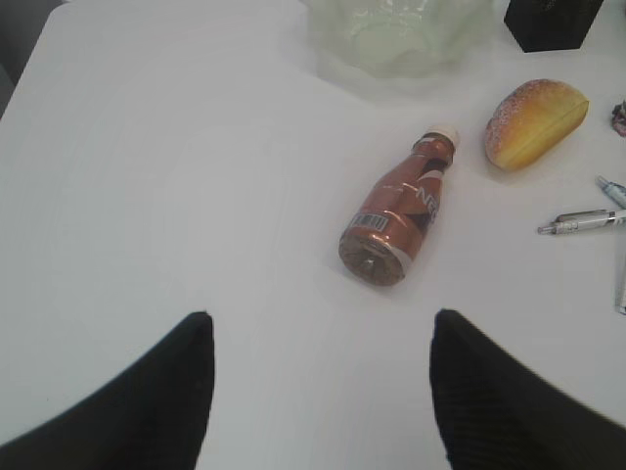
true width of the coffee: 5.4cm.
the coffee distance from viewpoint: 36.2cm.
